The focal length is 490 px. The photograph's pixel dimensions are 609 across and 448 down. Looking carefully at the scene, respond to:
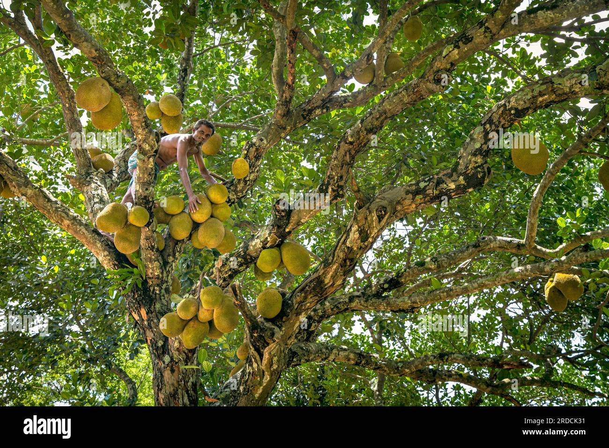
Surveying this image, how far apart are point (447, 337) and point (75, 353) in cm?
427

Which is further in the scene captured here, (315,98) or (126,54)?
(126,54)

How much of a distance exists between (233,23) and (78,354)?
4261 millimetres

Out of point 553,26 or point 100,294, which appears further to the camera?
point 100,294

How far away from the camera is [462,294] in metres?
2.69

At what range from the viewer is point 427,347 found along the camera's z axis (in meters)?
6.55

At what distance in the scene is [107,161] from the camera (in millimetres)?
3697

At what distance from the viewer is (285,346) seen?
2711 millimetres

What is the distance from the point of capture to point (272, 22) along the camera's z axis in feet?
11.2

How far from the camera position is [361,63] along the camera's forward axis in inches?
128

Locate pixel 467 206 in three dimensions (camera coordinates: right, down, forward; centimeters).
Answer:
(164, -18, 494)

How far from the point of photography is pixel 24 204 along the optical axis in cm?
536

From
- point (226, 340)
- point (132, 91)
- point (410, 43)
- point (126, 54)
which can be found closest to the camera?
point (132, 91)

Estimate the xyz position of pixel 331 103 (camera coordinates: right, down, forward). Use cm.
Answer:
(19, -84, 344)

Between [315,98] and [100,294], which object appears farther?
[100,294]

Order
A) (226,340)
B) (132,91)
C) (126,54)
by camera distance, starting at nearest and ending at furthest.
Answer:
(132,91) → (226,340) → (126,54)

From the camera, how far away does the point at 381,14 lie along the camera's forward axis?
3.19m

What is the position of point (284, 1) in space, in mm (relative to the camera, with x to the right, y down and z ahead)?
(-131, -1436, 3176)

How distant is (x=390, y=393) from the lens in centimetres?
591

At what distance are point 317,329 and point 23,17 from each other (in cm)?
255

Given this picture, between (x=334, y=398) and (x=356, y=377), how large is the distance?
0.46 metres

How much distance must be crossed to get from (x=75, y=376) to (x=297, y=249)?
2349 millimetres

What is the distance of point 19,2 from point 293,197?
70.9 inches
